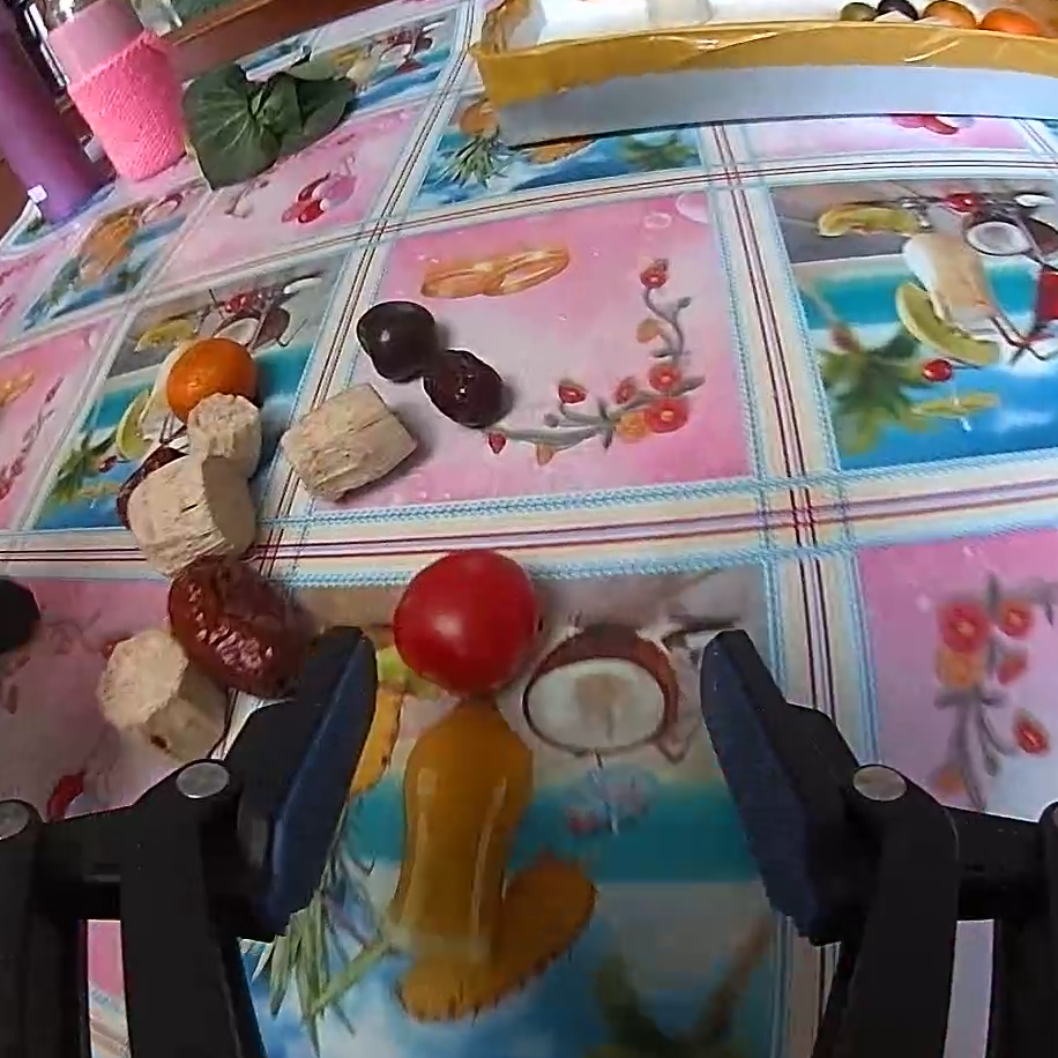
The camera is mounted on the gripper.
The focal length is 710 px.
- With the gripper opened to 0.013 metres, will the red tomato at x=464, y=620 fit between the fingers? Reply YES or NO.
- NO
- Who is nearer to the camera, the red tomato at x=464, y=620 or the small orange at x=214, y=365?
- the red tomato
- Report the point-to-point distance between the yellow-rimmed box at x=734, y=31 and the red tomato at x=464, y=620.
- 0.241 metres
